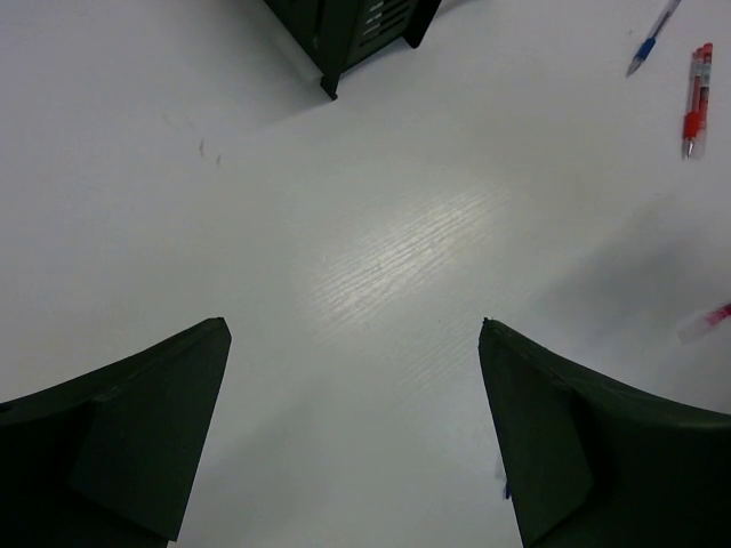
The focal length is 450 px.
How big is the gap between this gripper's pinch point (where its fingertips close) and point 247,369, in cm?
22.4

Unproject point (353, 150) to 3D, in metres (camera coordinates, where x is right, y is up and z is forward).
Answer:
(-0.014, 0.110, 0.397)

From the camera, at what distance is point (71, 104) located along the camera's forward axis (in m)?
0.35

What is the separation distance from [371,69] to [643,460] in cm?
41.6

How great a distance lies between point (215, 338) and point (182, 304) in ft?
0.74

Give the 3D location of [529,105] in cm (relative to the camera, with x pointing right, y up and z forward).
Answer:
(15.9, 16.8, 44.4)

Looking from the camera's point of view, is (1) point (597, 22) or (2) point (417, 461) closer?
(2) point (417, 461)

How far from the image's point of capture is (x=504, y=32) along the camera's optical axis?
1.485 ft

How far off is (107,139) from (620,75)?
50.4 centimetres

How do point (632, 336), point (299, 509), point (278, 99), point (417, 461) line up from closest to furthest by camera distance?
1. point (299, 509)
2. point (417, 461)
3. point (278, 99)
4. point (632, 336)

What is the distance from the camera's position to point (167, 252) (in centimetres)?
35.0

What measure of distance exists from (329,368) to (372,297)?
0.224 feet

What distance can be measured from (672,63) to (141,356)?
0.61m

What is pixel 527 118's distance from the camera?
0.44m

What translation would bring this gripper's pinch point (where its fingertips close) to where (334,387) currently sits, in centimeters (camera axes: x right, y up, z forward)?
(-2.2, -7.2, 21.0)

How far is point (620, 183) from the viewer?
0.45 m

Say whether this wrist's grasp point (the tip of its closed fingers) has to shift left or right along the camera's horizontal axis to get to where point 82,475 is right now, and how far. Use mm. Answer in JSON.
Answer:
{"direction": "left", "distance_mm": 43}

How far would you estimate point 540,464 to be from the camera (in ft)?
0.32

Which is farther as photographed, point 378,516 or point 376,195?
point 376,195

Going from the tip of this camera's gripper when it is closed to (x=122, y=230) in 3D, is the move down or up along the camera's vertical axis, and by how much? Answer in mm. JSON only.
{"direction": "up", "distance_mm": 53}

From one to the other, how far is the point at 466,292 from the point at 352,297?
102 mm

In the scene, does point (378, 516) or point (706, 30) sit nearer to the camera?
point (378, 516)

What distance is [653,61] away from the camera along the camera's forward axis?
488 mm

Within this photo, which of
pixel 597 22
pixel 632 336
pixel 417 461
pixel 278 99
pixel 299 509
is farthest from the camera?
pixel 597 22

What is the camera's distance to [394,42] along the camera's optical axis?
1.391 ft

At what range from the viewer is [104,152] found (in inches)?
13.88

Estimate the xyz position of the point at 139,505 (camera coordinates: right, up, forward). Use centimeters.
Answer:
(-4.9, -4.9, 9.4)
